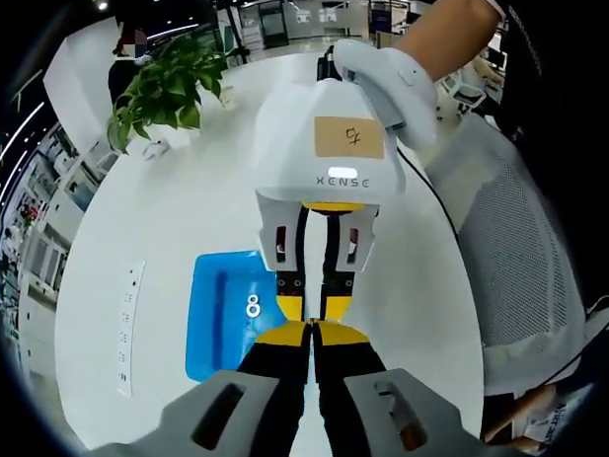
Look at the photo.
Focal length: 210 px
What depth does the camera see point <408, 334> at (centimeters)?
21.5 centimeters from the camera.
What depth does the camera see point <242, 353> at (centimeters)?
22.7 centimeters from the camera.
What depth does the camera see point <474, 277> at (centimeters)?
25.8 centimeters from the camera.
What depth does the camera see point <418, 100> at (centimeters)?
6.4 centimeters from the camera.
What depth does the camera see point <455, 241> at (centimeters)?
27.1 centimeters from the camera.
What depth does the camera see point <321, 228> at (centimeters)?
31.8 centimeters from the camera.
